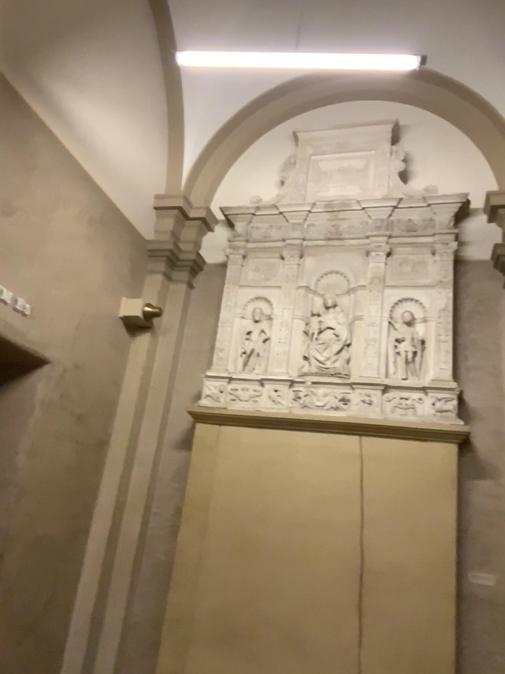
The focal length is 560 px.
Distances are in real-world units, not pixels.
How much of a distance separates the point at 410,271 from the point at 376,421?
1.43 meters

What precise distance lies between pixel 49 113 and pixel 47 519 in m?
2.94

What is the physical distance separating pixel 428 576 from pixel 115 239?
3657 mm

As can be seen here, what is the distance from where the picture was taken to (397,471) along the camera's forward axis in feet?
14.0

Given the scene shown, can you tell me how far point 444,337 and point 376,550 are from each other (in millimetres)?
1810

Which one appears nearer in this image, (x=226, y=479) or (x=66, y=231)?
(x=66, y=231)

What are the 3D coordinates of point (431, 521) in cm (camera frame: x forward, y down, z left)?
(409, 137, -131)

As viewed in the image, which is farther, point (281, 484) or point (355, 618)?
point (281, 484)

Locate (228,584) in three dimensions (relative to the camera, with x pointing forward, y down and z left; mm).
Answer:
(4297, 1925, 192)

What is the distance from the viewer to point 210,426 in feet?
15.7

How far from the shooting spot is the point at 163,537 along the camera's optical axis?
15.5 feet

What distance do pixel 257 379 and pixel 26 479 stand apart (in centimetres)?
201

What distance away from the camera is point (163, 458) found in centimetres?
496

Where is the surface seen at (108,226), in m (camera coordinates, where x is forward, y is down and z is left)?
(4.75, -0.93, 1.25)

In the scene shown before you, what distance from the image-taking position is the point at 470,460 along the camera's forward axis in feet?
13.9

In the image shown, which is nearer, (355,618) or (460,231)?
(355,618)

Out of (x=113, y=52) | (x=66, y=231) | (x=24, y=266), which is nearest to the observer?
(x=24, y=266)

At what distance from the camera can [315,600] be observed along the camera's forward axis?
4090 mm

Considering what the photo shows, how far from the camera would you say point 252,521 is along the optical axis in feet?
14.5

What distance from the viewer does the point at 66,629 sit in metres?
4.27

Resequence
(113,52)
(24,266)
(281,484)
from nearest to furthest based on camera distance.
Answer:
(24,266) → (281,484) → (113,52)

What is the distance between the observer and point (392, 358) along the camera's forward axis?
4668 millimetres

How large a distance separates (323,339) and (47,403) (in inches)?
91.3
